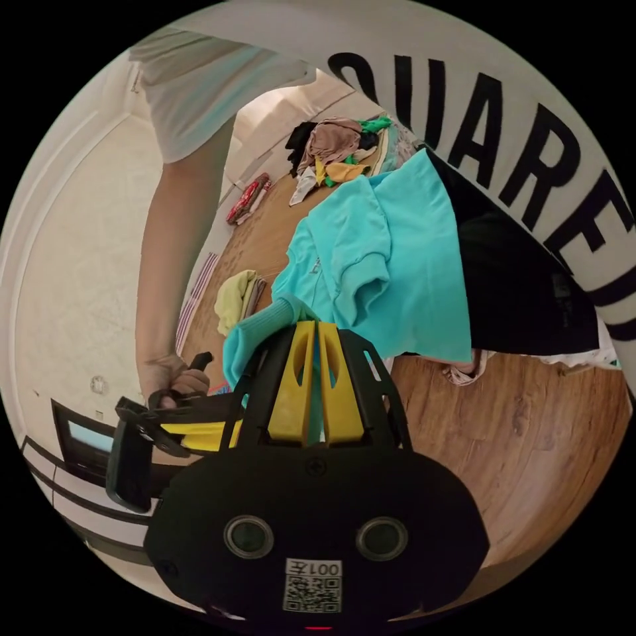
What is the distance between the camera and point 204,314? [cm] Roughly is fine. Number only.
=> 145
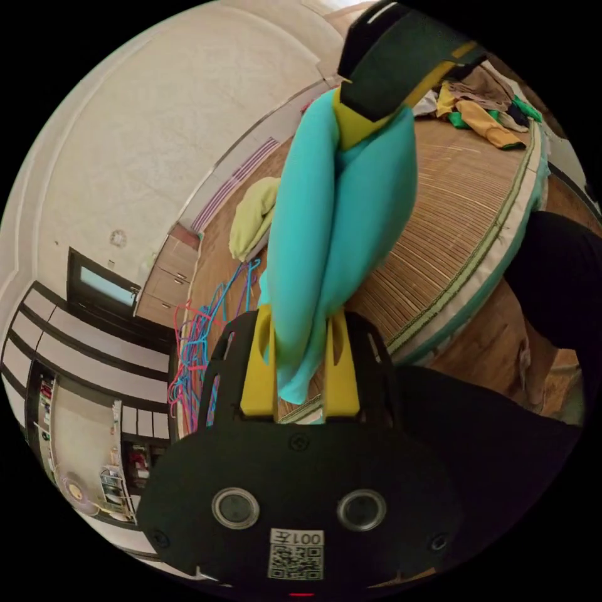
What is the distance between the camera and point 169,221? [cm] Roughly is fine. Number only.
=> 148
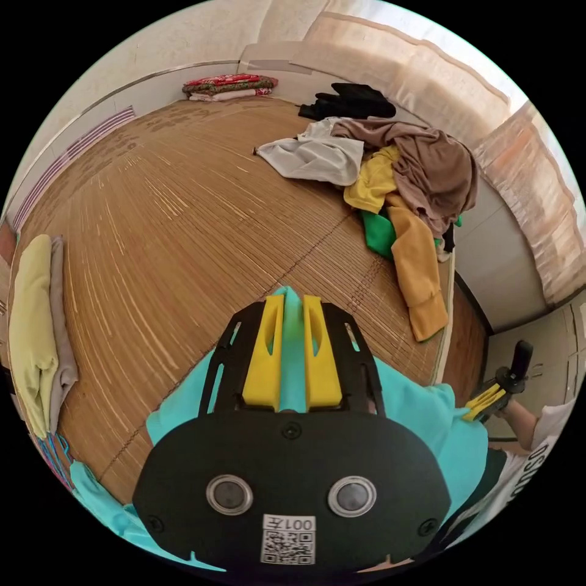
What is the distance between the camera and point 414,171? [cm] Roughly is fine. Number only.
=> 25
